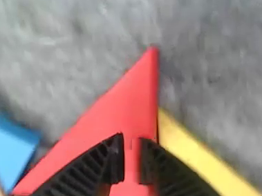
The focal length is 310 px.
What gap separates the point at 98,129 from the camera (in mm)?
145

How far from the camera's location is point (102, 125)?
14.5cm

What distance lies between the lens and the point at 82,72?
14.2cm

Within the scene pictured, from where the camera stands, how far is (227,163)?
14.9 cm

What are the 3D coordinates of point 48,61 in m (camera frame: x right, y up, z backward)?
(-0.037, 0.016, -0.143)

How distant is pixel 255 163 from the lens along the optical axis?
0.488ft

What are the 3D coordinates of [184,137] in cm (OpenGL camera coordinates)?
(2.4, -1.8, -14.2)

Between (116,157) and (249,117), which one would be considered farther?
(249,117)

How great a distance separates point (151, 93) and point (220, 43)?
0.036m

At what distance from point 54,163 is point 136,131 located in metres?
0.044

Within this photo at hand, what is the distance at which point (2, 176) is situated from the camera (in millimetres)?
154

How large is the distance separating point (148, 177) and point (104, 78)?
5.2 centimetres

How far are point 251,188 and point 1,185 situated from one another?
12.0 centimetres

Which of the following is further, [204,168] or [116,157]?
[204,168]

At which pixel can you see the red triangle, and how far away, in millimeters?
(122, 112), 142 millimeters

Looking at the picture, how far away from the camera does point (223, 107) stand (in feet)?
0.462

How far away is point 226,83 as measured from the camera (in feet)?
0.449
